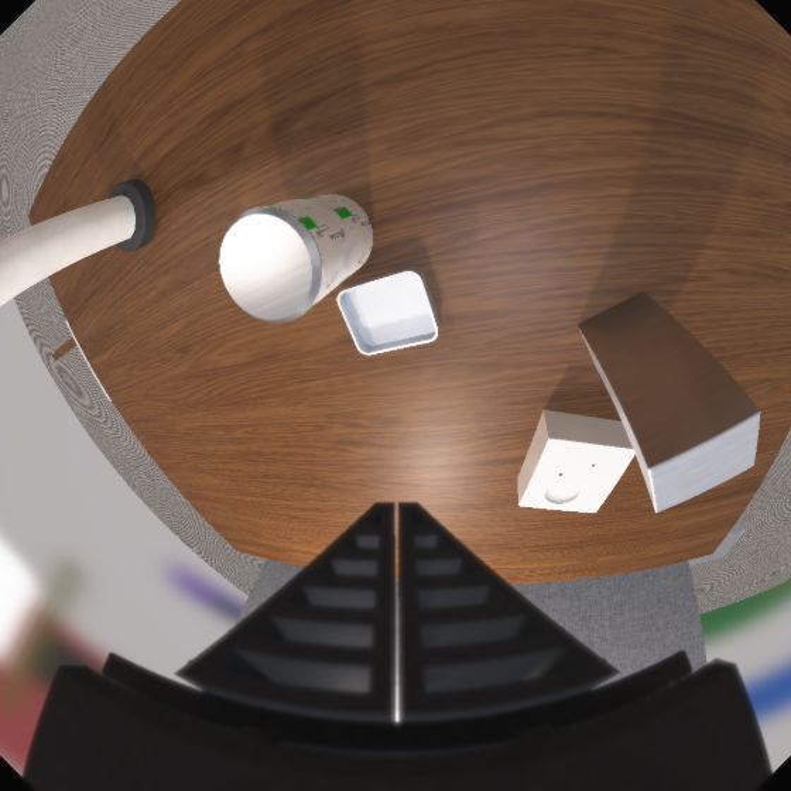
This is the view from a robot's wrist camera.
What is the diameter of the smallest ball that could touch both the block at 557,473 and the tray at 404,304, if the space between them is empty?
5.3 inches

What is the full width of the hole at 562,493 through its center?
1.6 inches

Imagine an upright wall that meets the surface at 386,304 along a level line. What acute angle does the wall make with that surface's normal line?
0°

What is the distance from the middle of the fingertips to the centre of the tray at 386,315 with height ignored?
2.6 inches

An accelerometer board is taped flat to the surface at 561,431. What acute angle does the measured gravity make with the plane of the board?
0°

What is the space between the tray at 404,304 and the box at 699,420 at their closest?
4.8 inches

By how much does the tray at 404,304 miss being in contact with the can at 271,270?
0.4 inches

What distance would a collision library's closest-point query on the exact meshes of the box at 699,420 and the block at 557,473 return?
2.4 inches

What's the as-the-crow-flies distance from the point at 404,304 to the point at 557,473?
8.8 inches

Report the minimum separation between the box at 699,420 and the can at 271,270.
7.4 inches

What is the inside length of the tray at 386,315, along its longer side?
2.9 inches

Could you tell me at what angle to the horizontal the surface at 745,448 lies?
0°

